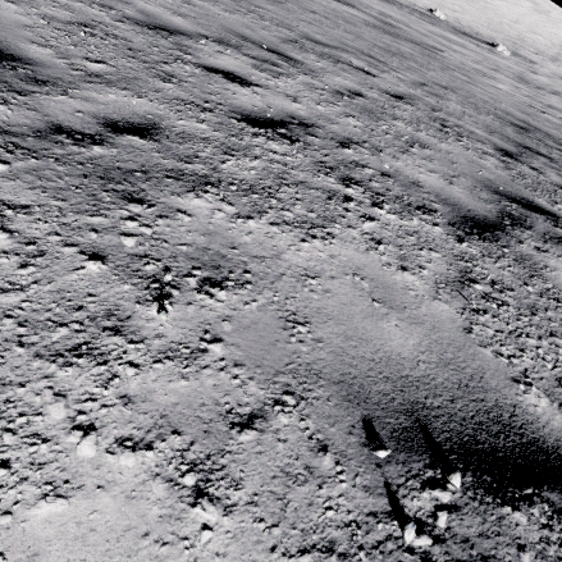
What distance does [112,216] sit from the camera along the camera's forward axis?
78.6 inches

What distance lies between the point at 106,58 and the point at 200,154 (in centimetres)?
155

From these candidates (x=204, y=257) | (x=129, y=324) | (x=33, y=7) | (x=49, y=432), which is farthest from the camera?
(x=33, y=7)

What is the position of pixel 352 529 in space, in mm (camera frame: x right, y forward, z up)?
(231, 1374, -794)

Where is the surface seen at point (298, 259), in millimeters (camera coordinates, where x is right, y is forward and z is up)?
(102, 2320, 130)

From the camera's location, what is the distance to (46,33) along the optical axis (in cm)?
333

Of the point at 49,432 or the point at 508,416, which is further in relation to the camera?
the point at 508,416

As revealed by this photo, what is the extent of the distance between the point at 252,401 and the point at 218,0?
770 centimetres

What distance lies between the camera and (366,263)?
101 inches

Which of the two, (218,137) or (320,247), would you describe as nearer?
(320,247)

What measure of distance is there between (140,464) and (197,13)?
6.31 metres

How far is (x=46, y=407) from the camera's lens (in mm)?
1302

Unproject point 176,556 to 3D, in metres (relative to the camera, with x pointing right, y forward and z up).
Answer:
(-0.28, 1.16, -0.74)

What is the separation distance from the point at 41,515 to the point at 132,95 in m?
2.87

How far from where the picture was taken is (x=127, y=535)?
116 cm

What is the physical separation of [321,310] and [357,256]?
0.65 m

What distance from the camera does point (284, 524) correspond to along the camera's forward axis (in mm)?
1314

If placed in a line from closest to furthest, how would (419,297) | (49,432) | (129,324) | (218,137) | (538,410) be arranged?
(49,432) < (129,324) < (538,410) < (419,297) < (218,137)

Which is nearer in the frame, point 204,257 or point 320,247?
point 204,257

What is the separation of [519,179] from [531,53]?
51215 millimetres

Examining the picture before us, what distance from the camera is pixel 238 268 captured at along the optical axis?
6.79 ft

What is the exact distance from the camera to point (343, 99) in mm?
5292

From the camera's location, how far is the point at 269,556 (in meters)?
1.24
